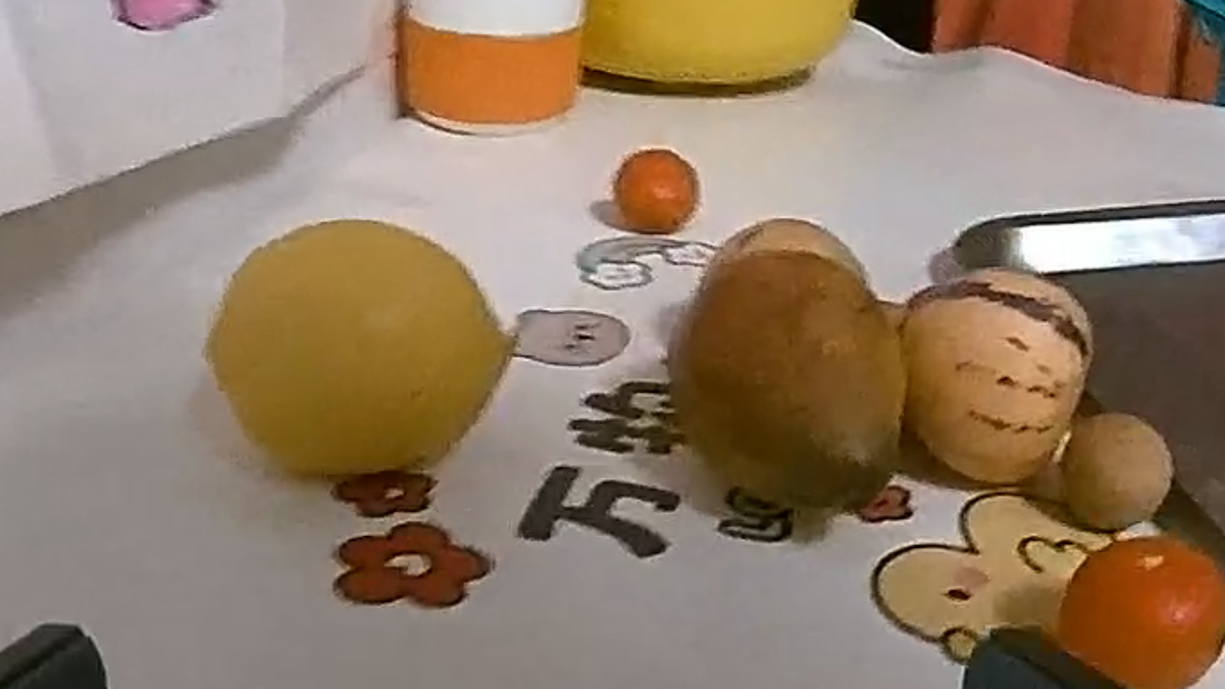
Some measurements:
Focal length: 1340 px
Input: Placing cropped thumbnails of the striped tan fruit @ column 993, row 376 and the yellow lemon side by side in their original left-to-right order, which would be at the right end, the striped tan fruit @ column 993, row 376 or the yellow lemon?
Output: the striped tan fruit
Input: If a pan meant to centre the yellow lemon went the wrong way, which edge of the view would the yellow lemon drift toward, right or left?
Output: left
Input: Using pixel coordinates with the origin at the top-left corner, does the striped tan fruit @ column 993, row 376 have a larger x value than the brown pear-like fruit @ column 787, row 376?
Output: yes
